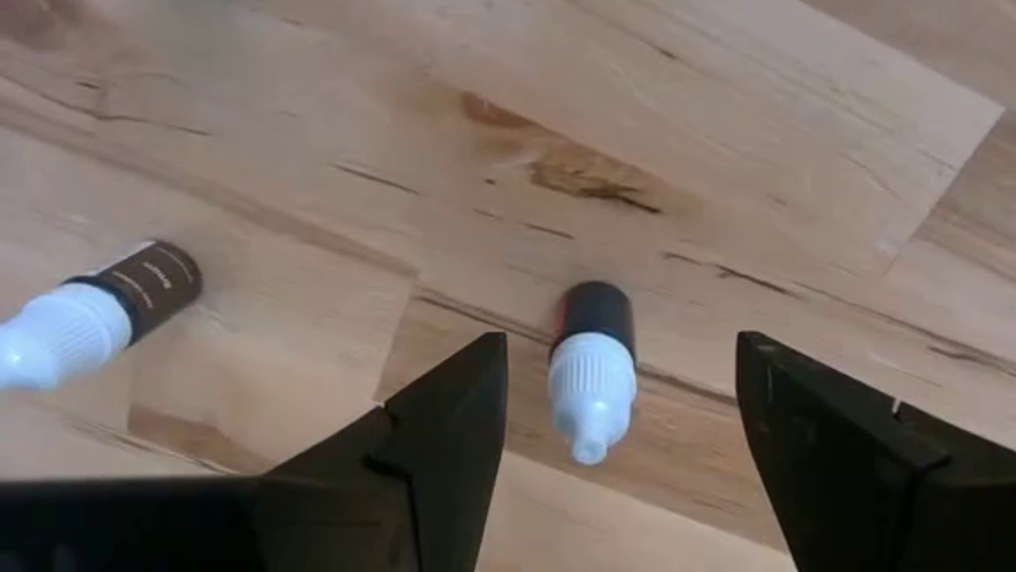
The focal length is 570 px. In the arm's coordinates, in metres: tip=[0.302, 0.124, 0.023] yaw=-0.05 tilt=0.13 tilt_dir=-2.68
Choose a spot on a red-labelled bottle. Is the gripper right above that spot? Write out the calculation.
Red-labelled bottle: at (591, 366)
Where the gripper would land: (629, 339)
Error right in the picture ≈ -0.007 m
Error up in the picture ≈ -0.002 m
Picture right, in the arm's axes = (cos(yaw), sin(yaw)) = (cos(-0.05), sin(-0.05)) = (0.999, -0.050)
Picture up, in the arm's axes = (-sin(yaw), cos(yaw)) = (0.050, 0.999)
Move = error right × picture right + error up × picture up = -0.007 × (0.999, -0.050) + (-0.002) × (0.050, 0.999) = (-0.007, -0.002) m
New position = tip + move = (0.302, 0.124) + (-0.007, -0.002) = (0.295, 0.122) m
Distance to move = √((-0.007)² + (-0.002)²) = 0.007 m
Lined up (within 0.02 m)? 0.007 < 0.02, so yes
